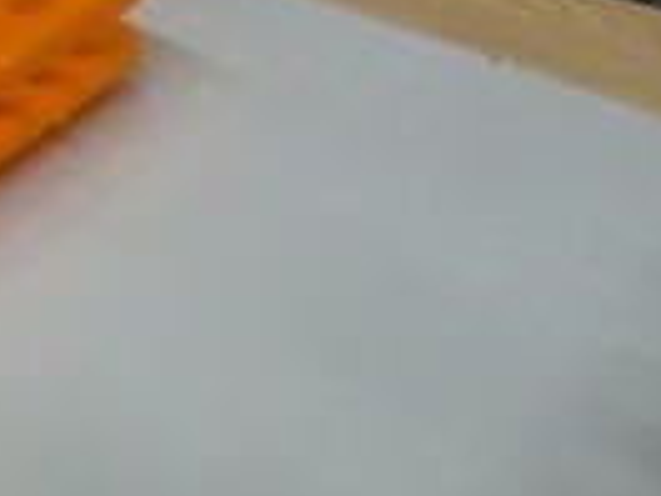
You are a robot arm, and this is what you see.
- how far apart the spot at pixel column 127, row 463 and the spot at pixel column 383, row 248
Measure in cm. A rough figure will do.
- 11 cm.
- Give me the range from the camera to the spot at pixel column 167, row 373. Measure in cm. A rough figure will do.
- 30 cm.
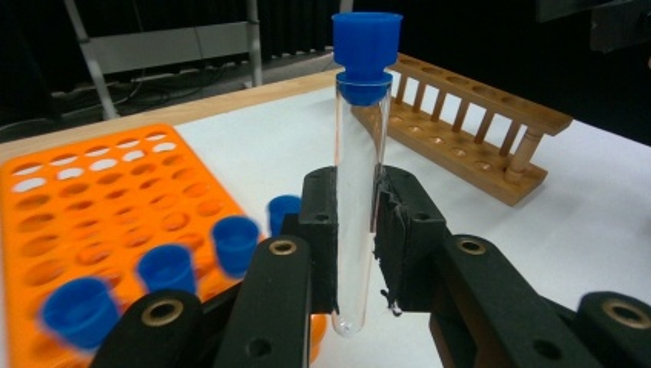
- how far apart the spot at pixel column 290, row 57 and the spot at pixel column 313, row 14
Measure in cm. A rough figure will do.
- 34 cm.
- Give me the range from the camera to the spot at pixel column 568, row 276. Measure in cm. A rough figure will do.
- 25 cm.
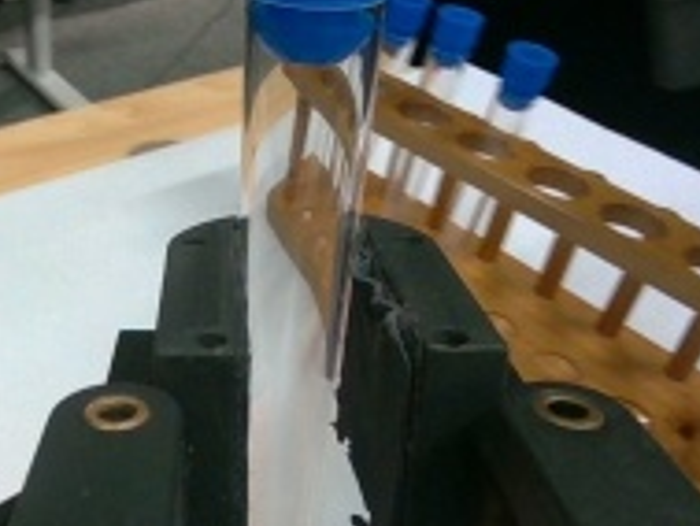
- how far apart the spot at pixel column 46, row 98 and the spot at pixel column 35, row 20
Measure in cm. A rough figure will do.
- 17 cm.
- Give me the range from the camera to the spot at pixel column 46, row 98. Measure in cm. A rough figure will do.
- 174 cm.
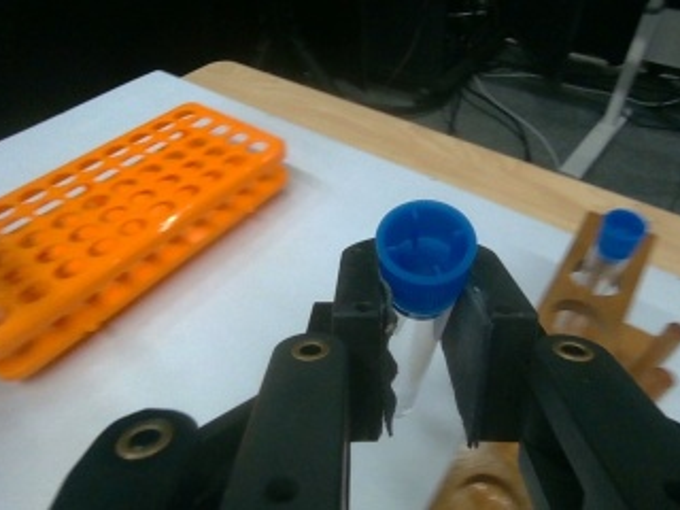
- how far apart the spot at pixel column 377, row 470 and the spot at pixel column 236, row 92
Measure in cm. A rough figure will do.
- 48 cm.
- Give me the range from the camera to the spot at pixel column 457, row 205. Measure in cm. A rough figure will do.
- 38 cm.
